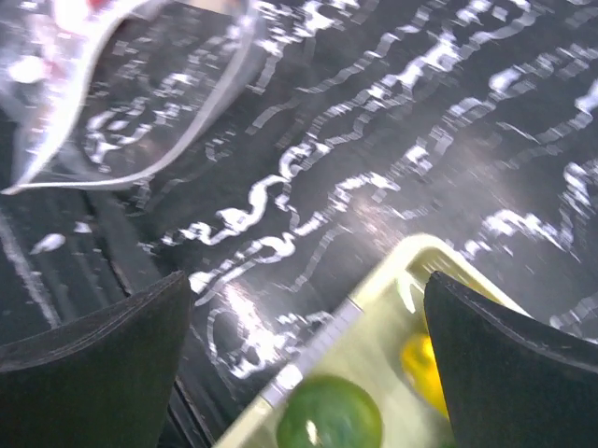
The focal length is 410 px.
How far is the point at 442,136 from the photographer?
1.116ft

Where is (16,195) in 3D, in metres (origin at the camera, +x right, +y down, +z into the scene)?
(-0.254, -0.026, 0.370)

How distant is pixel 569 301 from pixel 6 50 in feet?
1.799

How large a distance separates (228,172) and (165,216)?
2.59 inches

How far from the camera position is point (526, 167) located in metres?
0.330

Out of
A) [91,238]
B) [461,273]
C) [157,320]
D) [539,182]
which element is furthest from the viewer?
[91,238]

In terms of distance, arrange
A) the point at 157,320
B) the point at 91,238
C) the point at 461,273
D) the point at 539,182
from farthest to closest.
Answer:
the point at 91,238, the point at 539,182, the point at 461,273, the point at 157,320

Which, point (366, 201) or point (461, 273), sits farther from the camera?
point (366, 201)

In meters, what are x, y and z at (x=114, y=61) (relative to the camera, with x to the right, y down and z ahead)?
(-0.174, -0.154, 0.387)

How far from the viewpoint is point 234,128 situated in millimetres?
363

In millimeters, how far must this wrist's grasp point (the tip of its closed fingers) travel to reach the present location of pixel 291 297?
187

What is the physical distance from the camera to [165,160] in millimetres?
364

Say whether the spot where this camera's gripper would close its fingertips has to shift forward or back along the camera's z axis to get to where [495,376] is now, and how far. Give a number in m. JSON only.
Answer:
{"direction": "back", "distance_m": 0.059}

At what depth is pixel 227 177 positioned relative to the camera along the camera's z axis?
1.163ft

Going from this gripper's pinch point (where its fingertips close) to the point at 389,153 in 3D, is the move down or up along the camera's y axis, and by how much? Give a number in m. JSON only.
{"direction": "up", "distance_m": 0.080}

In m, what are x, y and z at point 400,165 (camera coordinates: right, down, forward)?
(0.086, -0.049, 0.340)

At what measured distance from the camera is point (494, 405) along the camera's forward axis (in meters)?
0.090

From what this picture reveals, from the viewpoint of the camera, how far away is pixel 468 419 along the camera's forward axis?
10.6 centimetres

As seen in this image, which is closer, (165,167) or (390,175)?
(390,175)

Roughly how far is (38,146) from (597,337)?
1.652 feet

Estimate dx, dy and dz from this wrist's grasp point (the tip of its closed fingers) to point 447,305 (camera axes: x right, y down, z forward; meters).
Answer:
(0.042, 0.004, -0.028)

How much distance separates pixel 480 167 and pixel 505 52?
4.24 inches

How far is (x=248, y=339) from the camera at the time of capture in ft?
1.084

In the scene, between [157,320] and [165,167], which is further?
[165,167]

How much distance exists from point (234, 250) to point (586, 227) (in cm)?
29.0

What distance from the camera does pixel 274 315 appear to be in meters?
0.331

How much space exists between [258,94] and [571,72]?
0.273 metres
